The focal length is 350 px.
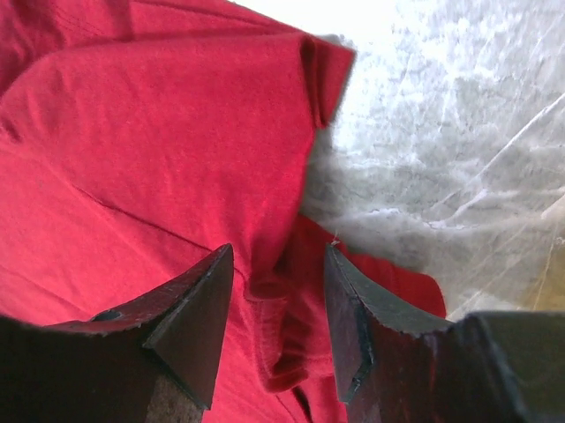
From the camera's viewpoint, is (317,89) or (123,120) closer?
(317,89)

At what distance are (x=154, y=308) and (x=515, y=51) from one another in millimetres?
124

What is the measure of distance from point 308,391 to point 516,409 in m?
0.20

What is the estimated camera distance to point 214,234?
174 mm

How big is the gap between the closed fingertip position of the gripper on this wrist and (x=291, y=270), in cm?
1.6

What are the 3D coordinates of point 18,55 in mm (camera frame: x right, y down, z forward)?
(-147, -84, 187)

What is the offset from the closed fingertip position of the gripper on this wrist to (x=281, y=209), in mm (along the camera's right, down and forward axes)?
(2, -19, 5)

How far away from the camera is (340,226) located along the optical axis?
160mm

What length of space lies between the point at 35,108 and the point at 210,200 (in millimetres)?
108

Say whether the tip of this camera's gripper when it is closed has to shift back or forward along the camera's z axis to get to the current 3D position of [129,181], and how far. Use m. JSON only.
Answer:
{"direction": "forward", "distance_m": 0.038}

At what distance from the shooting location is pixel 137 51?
0.502ft

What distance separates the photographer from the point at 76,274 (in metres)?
0.31

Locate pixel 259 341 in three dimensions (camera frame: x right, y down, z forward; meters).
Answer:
(-0.014, 0.062, 0.162)

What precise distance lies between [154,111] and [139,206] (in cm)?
5.4

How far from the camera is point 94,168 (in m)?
0.19

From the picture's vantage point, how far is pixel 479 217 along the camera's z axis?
0.422 feet

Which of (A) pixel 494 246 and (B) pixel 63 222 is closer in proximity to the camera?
(A) pixel 494 246

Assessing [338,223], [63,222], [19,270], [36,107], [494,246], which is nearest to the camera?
[494,246]

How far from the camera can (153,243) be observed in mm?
191

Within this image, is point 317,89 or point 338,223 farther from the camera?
point 338,223

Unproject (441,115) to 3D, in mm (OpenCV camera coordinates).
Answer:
(53, -33, 120)

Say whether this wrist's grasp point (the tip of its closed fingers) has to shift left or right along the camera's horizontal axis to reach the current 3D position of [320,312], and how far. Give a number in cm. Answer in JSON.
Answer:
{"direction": "right", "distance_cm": 2.0}

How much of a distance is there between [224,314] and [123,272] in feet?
0.57

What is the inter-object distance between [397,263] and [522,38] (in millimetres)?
93

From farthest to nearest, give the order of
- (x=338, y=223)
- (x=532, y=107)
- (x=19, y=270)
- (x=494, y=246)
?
(x=19, y=270)
(x=338, y=223)
(x=494, y=246)
(x=532, y=107)

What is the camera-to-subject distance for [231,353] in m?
0.24

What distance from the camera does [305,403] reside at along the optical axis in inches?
8.67
